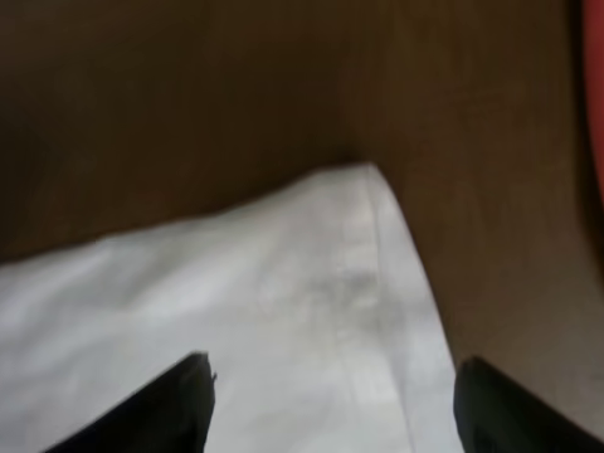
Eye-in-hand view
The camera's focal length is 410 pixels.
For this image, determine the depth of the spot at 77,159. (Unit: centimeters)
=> 21.0 centimeters
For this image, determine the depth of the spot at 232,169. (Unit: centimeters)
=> 18.6 centimeters
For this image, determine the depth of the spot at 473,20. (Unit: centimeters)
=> 15.2 centimeters
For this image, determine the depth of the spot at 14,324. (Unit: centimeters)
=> 22.8 centimeters
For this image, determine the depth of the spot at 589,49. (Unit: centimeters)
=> 13.7 centimeters
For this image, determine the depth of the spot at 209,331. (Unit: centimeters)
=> 19.3 centimeters
